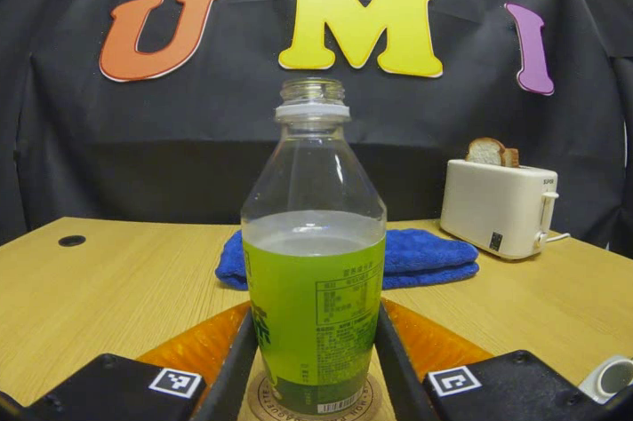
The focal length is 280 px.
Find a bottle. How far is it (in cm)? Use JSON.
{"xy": [316, 206], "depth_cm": 9.3}
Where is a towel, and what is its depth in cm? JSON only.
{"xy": [430, 259], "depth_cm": 29.7}
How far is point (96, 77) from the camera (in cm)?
41.0
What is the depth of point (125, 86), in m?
0.422
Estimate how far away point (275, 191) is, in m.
0.098
